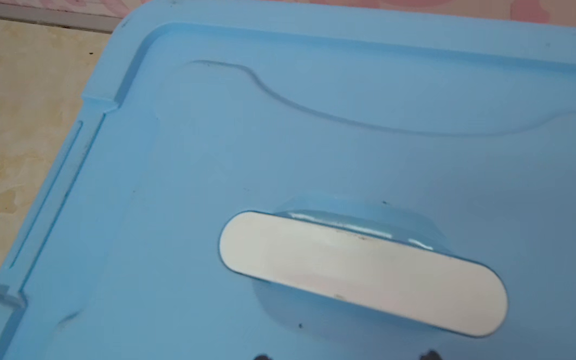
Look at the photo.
Input: Find the real distance, not the image one, between the white handle at <362, 274> and the spot at <344, 136>. Answer in meters. No need to be exact.
Output: about 0.06 m
Input: Find the real distance, not the image one, between the spot at <269, 235> and the spot at <302, 147>. Answer in meters. No need to be exact.
Output: about 0.04 m
Input: Find the real distance, not the image one, between the spot at <31, 119> and the spot at <302, 358>. Answer in meters. No need to be exact.
Output: about 0.48 m
